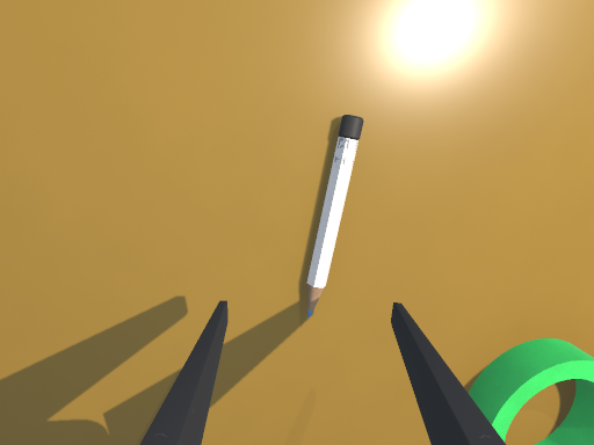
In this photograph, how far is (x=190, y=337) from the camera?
19.6cm

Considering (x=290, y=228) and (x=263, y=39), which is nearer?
(x=263, y=39)

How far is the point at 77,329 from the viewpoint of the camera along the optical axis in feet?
0.602

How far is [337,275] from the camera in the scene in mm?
203

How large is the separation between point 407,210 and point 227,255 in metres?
0.098

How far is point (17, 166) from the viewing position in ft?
0.528

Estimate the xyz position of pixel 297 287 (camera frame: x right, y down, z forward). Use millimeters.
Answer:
(0, 35, 201)

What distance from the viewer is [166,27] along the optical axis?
15.8 centimetres

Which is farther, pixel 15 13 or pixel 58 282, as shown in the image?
pixel 58 282

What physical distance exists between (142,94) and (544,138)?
210mm

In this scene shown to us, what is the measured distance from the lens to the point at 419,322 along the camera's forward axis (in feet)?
0.726

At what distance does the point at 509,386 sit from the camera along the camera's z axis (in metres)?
0.221

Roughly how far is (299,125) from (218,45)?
50 millimetres

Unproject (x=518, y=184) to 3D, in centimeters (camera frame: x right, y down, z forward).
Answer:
(12.5, -2.1, 21.1)

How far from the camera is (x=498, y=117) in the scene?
198 millimetres

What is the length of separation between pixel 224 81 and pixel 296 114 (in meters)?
0.036

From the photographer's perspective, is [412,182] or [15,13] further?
[412,182]

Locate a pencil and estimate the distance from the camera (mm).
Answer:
(333, 206), 182 mm
